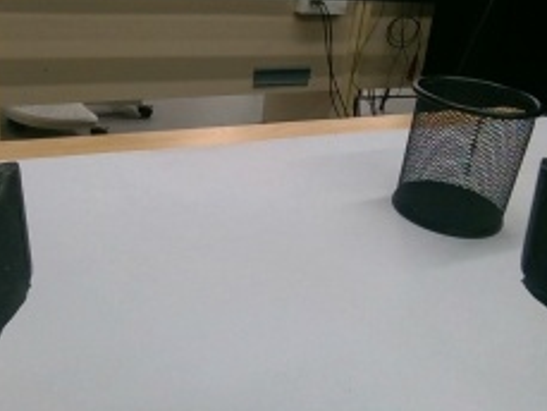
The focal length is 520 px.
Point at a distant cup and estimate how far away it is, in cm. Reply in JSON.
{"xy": [466, 154], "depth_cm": 35.3}
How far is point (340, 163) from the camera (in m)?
0.487
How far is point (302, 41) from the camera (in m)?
1.696
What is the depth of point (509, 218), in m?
0.408
